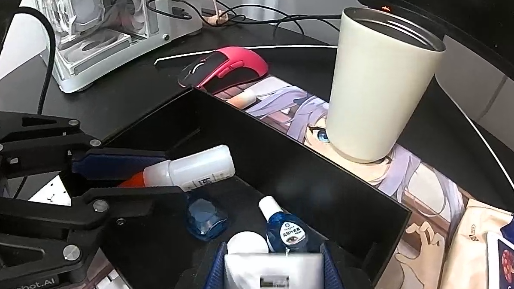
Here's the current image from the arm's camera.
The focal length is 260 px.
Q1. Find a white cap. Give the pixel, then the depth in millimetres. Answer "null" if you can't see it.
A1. (247, 242), 180 millimetres

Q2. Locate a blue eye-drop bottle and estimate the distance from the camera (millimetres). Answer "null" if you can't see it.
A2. (288, 232), 173 millimetres

